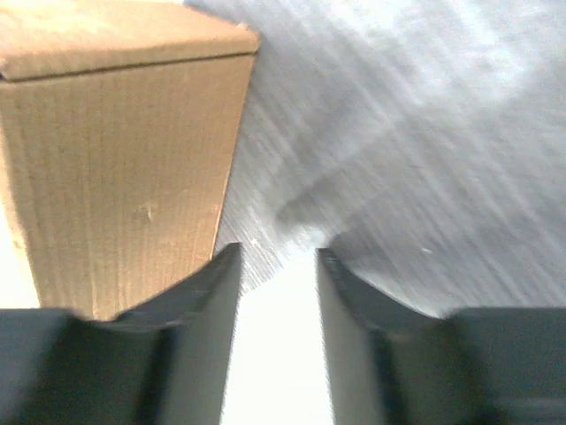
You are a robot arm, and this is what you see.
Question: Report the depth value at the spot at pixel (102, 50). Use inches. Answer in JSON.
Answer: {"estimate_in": 3.2}

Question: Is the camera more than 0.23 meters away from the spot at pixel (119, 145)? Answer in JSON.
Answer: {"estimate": false}

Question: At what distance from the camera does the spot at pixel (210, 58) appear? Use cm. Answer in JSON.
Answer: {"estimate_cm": 10.8}

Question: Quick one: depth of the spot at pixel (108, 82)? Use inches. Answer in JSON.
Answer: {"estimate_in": 3.3}

